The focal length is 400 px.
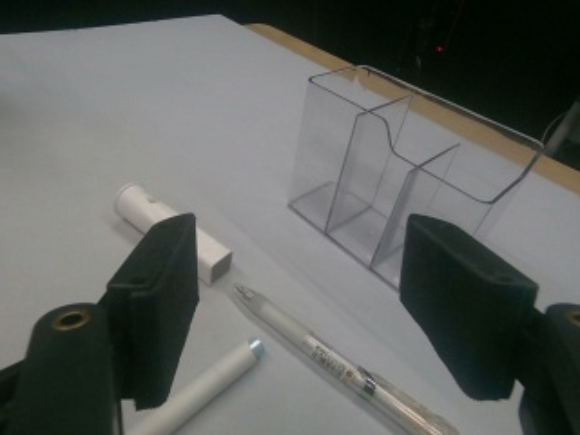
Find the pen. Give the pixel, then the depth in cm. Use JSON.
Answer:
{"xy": [336, 361], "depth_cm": 20.4}

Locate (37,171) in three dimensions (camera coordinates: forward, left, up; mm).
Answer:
(291, 198, 36)

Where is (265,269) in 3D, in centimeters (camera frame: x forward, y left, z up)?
(25.6, 1.6, -3.3)

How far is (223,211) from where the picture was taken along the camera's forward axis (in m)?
0.292

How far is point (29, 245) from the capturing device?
9.28 inches

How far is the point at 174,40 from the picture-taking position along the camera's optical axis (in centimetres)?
55.5

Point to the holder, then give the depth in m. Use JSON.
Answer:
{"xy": [406, 194], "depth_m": 0.219}

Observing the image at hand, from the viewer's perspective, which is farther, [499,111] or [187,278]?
[499,111]

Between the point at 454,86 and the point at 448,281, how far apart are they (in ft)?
7.015

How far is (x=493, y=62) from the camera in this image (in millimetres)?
1771

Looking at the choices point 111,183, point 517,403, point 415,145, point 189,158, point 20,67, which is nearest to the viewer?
point 517,403

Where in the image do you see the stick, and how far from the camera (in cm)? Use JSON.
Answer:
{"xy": [196, 390], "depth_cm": 17.7}

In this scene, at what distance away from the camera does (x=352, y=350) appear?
0.222m

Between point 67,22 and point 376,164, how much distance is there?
2.623 ft

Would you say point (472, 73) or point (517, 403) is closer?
point (517, 403)

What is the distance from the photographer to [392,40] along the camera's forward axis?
5.207ft

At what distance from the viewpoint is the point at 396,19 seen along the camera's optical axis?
5.054 feet

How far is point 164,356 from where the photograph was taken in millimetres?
69

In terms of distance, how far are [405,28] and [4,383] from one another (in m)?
1.748

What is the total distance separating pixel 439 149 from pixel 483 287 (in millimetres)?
203

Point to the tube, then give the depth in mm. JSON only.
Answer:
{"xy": [140, 205], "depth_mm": 246}
